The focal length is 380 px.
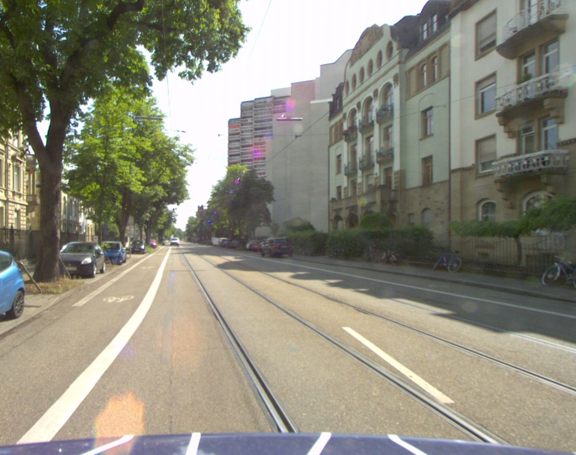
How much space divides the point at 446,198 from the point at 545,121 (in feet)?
24.5

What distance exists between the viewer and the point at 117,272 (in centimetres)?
1848

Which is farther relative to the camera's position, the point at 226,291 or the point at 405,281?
the point at 405,281

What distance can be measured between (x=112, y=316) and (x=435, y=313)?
23.2ft

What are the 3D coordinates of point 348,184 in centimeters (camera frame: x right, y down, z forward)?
(537, -421, 4169)

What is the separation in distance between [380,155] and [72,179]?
24.9m

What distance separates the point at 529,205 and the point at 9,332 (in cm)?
2410

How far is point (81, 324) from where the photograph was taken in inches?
274

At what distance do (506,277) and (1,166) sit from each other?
32961 mm

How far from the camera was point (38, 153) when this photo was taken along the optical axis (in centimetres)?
972

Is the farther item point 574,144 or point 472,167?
point 472,167

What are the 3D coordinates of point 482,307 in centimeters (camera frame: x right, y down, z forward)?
(446, 197, 1064)

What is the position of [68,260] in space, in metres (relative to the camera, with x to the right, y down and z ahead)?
(-8.62, 1.29, 13.43)

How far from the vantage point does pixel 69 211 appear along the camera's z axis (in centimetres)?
4512

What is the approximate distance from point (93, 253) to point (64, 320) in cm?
940

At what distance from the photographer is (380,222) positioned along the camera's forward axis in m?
27.9

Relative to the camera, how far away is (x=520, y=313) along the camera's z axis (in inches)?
396

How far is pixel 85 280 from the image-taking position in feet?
46.1

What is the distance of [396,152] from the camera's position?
3356cm

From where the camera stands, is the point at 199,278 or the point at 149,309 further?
the point at 199,278

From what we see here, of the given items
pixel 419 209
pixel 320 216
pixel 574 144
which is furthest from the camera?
pixel 320 216

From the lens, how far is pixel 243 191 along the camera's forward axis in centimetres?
5799

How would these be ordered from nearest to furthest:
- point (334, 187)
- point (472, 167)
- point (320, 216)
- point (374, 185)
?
point (472, 167) < point (374, 185) < point (334, 187) < point (320, 216)
